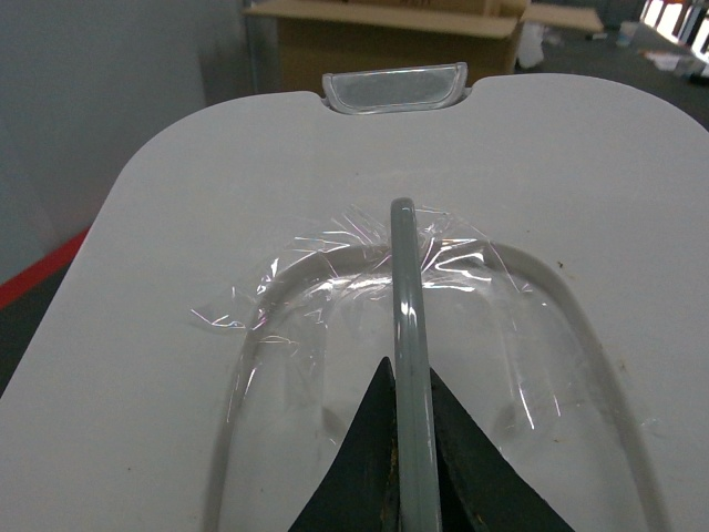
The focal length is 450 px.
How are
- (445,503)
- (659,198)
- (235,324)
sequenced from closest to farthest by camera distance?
(445,503)
(235,324)
(659,198)

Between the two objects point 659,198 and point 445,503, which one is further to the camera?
point 659,198

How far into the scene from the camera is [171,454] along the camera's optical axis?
0.106 metres

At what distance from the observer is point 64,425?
0.112m

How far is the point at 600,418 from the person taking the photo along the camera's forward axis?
0.108 m

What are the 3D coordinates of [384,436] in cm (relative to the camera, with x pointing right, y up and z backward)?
(0.3, -2.5, -7.1)

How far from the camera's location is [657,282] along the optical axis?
0.131 meters

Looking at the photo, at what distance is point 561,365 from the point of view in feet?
0.385

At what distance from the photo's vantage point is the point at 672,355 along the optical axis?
0.116 m

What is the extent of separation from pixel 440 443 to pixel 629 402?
0.066m

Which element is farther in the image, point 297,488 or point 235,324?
point 235,324

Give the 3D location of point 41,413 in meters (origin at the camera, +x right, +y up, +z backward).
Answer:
(-0.083, -0.035, -0.115)

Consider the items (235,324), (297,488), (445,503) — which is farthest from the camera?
(235,324)

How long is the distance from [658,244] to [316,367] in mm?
113

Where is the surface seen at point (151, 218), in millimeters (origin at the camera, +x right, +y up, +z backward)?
(-77, 21, -161)

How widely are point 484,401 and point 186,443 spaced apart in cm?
7.4

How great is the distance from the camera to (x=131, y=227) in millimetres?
158

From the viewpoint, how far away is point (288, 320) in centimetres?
13.2

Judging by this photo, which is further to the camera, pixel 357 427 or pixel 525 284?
pixel 525 284

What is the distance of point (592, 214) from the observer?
0.150 m

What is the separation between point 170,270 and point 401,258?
0.303 feet

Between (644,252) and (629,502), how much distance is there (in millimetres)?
77
